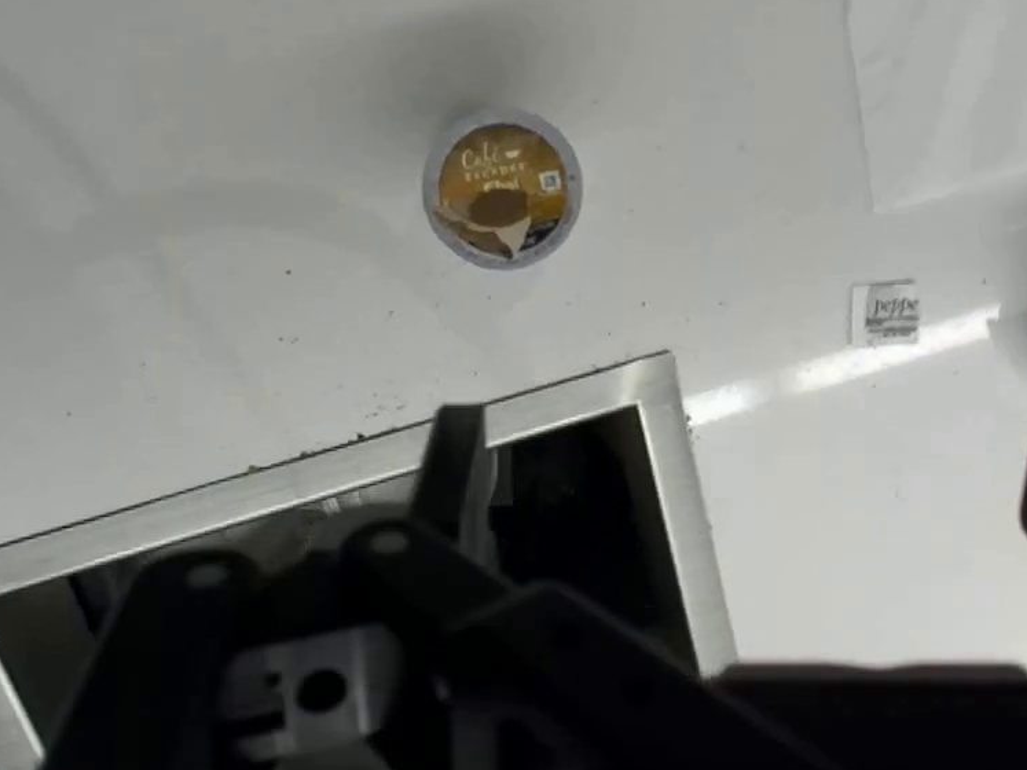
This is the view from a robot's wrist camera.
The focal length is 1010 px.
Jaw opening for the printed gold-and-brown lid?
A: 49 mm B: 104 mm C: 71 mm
A

